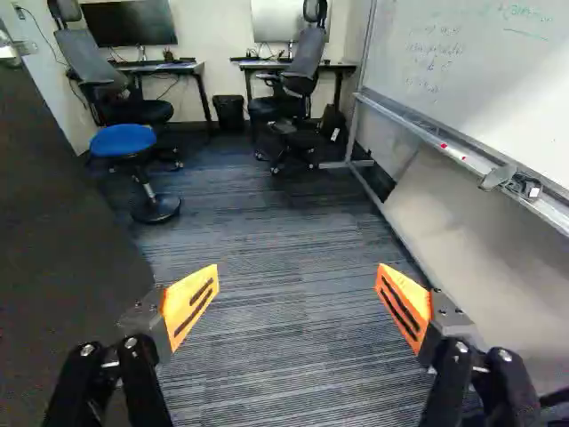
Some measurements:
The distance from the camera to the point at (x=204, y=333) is 94 centimeters.
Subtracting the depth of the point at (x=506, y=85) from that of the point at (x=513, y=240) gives 16 centimeters.
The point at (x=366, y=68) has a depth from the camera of 148 centimeters.
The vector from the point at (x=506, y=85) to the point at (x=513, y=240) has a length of 55 centimeters.
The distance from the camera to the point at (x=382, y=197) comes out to 172 centimeters.
